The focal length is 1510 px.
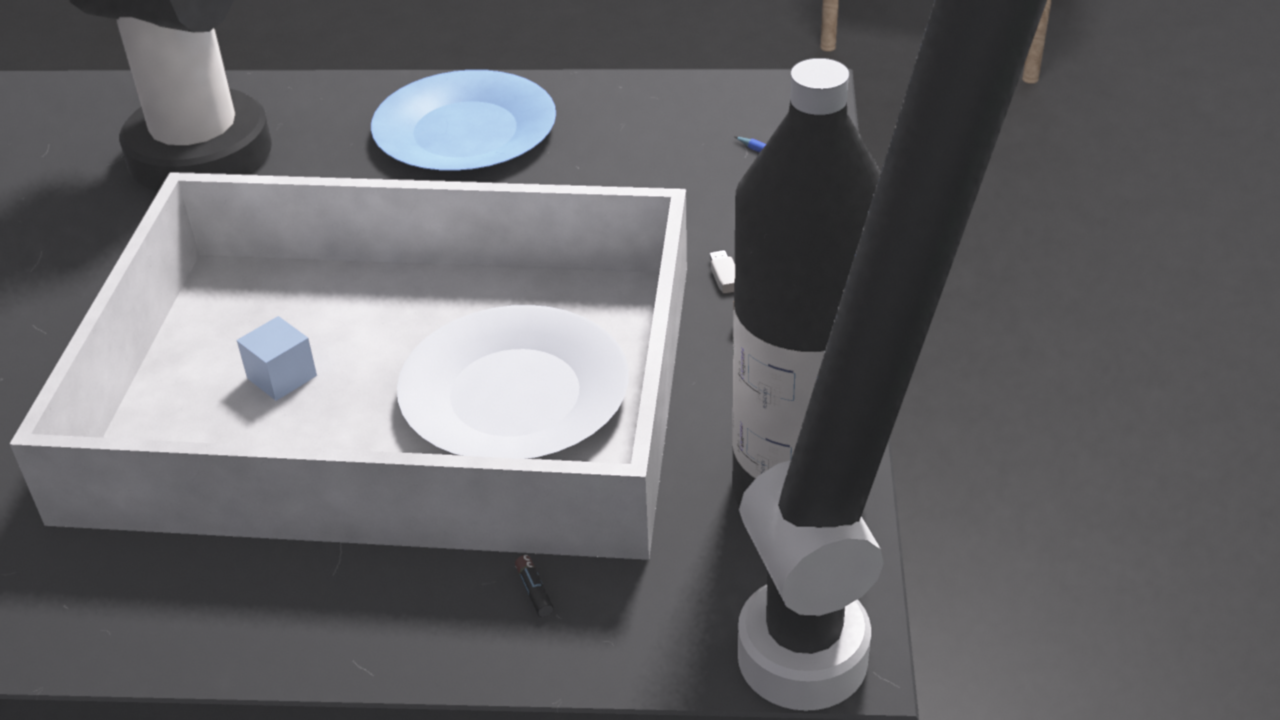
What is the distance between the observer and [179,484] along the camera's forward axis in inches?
37.53

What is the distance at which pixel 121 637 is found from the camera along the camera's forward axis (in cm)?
92.1

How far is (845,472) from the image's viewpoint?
0.76 meters

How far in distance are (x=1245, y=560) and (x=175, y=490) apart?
4.606 ft

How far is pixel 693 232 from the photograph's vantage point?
3.982ft

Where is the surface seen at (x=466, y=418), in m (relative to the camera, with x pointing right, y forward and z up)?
(-0.120, 1.048, -0.041)

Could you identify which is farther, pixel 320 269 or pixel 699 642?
pixel 320 269

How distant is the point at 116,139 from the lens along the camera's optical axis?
1.35m

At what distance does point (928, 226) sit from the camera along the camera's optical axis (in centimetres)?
67.4

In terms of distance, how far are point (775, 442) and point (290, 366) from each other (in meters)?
0.37

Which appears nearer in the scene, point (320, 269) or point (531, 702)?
point (531, 702)

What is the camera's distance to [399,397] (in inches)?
41.26

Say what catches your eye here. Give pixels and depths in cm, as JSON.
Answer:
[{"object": "plate", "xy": [513, 382], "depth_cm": 107.4}, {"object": "bottle", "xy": [793, 263], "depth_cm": 82.4}]

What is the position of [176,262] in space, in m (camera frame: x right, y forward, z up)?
(-0.357, 1.164, 0.075)

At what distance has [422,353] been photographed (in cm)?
108.5

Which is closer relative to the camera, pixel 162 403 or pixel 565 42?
pixel 162 403

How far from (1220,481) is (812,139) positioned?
138.4cm

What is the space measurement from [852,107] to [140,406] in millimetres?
662
